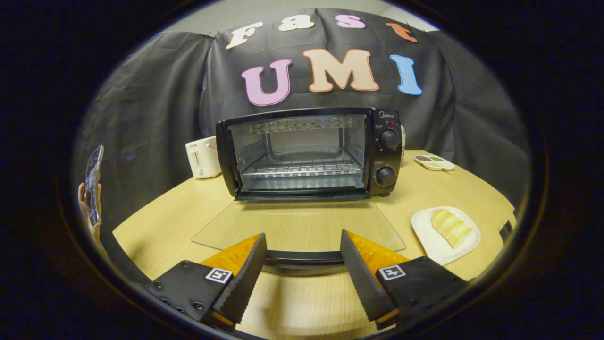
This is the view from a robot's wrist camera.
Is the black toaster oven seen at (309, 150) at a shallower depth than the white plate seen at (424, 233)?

no

